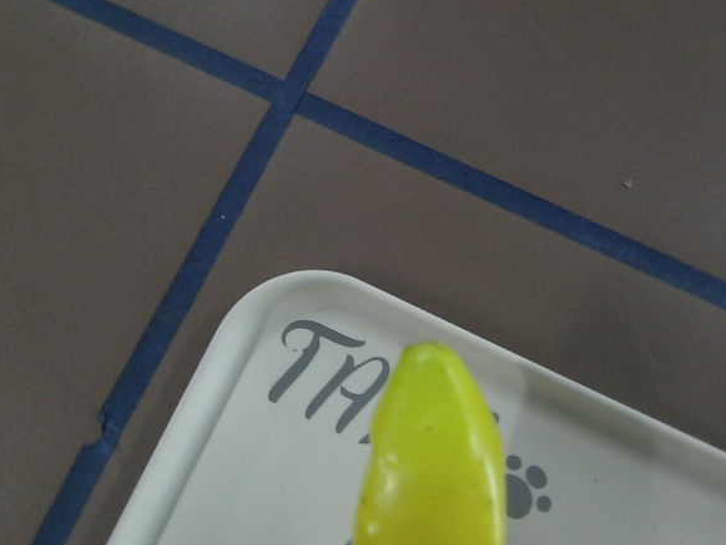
the surface at (225, 529) depth estimate	19.8 cm
the surface at (476, 190) / the surface at (710, 494) distance	13.7 cm
estimated depth of the surface at (349, 373)	20.9 cm
the surface at (476, 190) depth	22.5 cm
